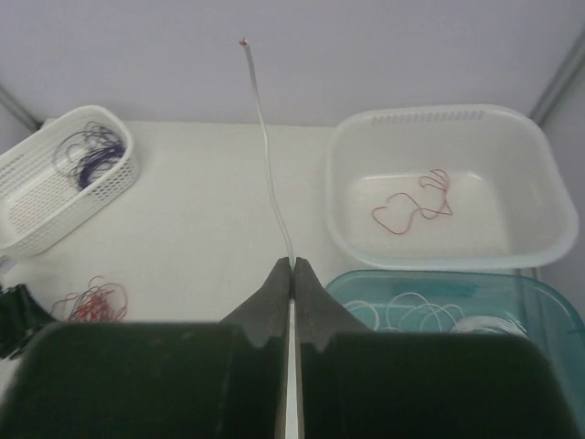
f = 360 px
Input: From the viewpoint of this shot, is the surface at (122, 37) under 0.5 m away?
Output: No.
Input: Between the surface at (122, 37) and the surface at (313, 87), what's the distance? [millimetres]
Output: ~393 mm.
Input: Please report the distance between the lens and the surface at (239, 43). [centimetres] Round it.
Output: ~68 cm.
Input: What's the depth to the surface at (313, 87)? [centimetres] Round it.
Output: ~75 cm.
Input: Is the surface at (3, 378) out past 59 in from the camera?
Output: No.
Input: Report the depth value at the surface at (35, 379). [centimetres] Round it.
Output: ~3 cm.
